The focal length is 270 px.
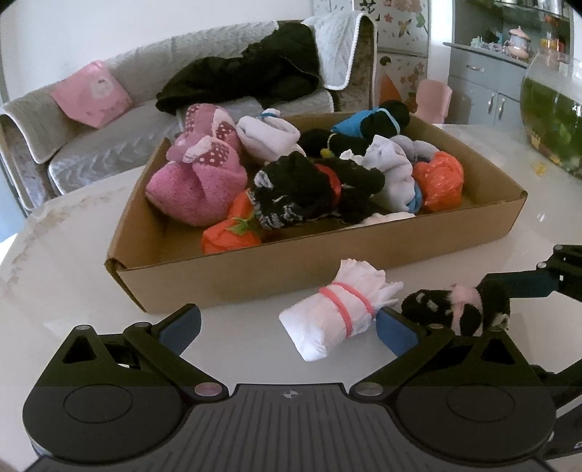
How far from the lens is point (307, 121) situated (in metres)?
0.319

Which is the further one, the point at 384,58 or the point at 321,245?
the point at 384,58

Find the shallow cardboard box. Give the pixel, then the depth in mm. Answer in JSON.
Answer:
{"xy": [255, 272], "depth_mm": 153}

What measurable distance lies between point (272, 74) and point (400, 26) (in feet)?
2.547

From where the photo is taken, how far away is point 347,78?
0.861 meters

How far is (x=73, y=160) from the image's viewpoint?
0.763 metres

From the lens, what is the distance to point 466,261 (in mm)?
183

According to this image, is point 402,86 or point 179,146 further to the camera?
point 402,86

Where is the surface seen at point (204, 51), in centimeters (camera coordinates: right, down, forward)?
(-44.3, -102.1, 109.7)

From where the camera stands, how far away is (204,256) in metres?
0.137

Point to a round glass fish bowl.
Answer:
(553, 109)

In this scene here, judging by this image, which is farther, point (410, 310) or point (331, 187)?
point (331, 187)

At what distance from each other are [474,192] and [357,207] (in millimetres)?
161

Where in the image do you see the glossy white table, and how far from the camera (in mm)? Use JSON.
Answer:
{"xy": [73, 283], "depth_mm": 189}

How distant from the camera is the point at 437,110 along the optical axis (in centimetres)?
104.9

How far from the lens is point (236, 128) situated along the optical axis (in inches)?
9.69

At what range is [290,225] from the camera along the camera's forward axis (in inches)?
6.39

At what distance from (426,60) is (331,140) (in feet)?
4.704

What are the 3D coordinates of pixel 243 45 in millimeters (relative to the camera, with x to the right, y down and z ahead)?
(-243, -1064, 1130)

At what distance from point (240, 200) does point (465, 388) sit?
0.572 feet
